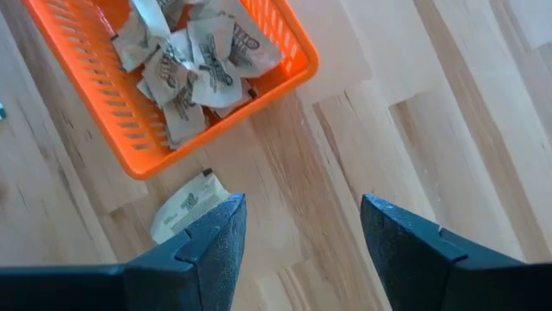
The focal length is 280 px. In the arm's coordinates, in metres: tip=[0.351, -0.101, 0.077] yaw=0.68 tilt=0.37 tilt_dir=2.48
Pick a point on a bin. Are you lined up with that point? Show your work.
Bin: pixel (130, 147)
Spot straight below the gripper: (306, 183)
Error right in the image ≈ -0.093 m
Error up in the image ≈ 0.022 m
Image right, in the arm's axes = (cos(yaw), sin(yaw)) = (cos(0.68), sin(0.68)) = (0.778, 0.629)
Image up, in the arm's axes = (-sin(yaw), cos(yaw)) = (-0.629, 0.778)
Move = error right × image right + error up × image up = -0.093 × (0.778, 0.629) + 0.022 × (-0.629, 0.778) = (-0.086, -0.041) m
New position = tip + move = (0.351, -0.101) + (-0.086, -0.041) = (0.265, -0.142) m
Distance to move = √((-0.086)² + (-0.041)²) = 0.095 m
Lined up (within 0.02 m)? 0.095 ≥ 0.02, so no
